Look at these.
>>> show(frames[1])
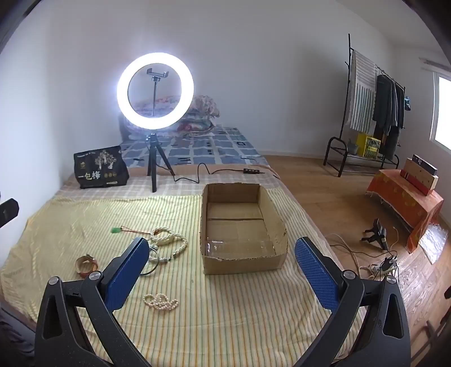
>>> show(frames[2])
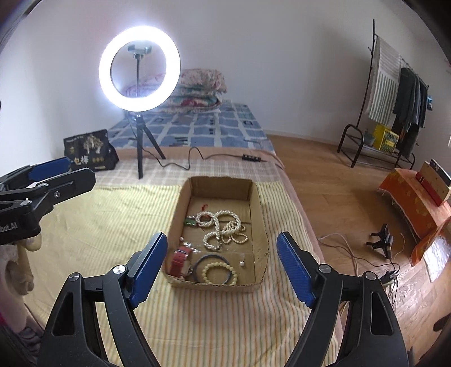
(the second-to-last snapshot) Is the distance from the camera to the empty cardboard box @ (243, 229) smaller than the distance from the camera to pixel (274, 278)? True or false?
False.
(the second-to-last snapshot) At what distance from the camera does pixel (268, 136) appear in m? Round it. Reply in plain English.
About 1.85 meters.
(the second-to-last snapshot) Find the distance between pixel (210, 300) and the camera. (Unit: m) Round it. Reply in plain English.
About 0.26 meters from the camera.
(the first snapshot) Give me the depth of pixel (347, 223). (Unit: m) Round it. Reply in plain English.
Looks like 0.93 meters.
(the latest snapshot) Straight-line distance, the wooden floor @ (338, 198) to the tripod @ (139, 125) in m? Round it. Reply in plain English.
Somewhere around 1.22 meters.
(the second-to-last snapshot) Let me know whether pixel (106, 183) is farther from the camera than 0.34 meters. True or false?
True.
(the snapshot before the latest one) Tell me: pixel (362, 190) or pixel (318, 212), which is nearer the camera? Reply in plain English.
Looks like pixel (318, 212).
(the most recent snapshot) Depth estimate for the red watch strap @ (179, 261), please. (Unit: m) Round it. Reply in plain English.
Estimated at 0.25 meters.
